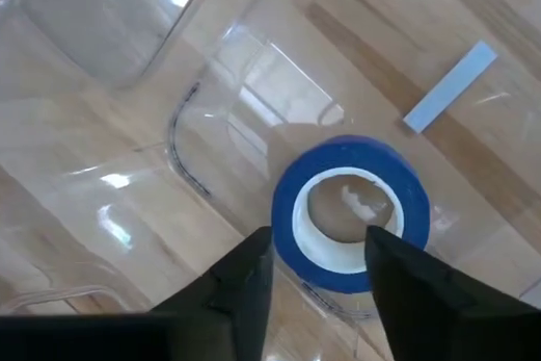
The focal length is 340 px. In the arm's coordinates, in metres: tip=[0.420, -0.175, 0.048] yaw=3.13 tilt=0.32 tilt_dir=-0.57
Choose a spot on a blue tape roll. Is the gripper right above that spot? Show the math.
Blue tape roll: at (355, 151)
Going straight down, the gripper lands at: (342, 204)
Gap right in the picture: about 0.008 m
Gap up in the picture: about 0.026 m
Picture right, in the arm's axes = (cos(yaw), sin(yaw)) = (cos(3.13), sin(3.13)) = (-1.000, 0.012)
Picture up, in the arm's axes = (-sin(yaw), cos(yaw)) = (-0.012, -1.000)
Move = gap right * picture right + gap up * picture up = 0.008 * (-1.000, 0.012) + 0.026 * (-0.012, -1.000) = (-0.008, -0.026) m
New position = tip + move = (0.420, -0.175) + (-0.008, -0.026) = (0.412, -0.201) m
Distance to move = sqrt((-0.008)^2 + (-0.026)^2) = 0.027 m
Lined up (within 0.02 m)? 0.027 >= 0.02, so no
